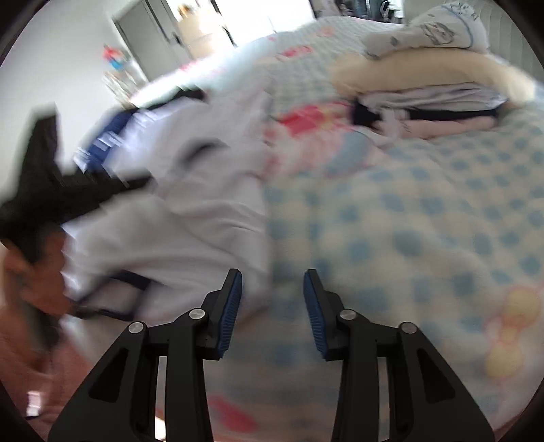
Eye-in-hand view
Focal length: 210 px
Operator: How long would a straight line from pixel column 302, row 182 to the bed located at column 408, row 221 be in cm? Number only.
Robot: 9.0
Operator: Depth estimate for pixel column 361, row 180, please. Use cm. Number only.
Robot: 14.5
